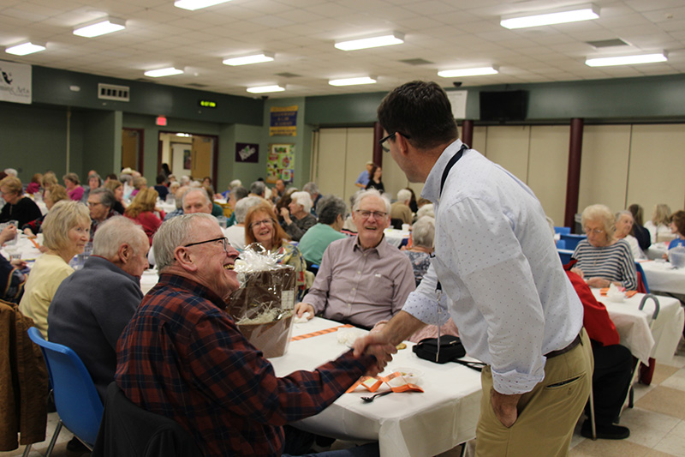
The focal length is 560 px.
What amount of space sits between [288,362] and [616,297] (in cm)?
257

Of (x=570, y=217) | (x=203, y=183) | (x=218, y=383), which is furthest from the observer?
(x=203, y=183)

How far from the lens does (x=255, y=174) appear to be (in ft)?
55.6

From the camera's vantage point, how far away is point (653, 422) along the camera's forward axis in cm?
377

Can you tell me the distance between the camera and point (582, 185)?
38.6 feet

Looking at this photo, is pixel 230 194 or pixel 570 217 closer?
pixel 230 194

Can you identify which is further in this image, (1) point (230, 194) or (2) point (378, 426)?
(1) point (230, 194)

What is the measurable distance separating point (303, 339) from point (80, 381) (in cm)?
98

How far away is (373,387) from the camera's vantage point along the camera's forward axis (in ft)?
6.82

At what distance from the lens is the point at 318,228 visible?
470 centimetres

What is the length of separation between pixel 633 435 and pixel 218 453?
10.2 ft

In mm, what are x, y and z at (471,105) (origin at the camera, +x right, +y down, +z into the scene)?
(2860, -2717, 12469)

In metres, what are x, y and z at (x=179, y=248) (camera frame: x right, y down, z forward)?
(-0.49, 0.06, 1.69)

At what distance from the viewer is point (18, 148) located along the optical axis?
14.2 meters

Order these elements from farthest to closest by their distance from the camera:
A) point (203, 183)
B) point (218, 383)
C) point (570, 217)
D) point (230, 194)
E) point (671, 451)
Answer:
point (203, 183)
point (570, 217)
point (230, 194)
point (671, 451)
point (218, 383)

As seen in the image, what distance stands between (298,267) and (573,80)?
9.39m

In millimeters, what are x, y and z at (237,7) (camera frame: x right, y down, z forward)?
(-1340, -2823, 7180)

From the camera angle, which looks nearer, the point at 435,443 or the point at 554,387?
the point at 554,387

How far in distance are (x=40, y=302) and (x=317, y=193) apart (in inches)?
300

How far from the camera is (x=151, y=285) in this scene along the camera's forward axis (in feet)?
12.2

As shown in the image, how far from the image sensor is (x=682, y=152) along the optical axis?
1053cm

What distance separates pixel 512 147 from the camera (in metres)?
12.6

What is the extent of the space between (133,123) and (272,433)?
49.3 ft
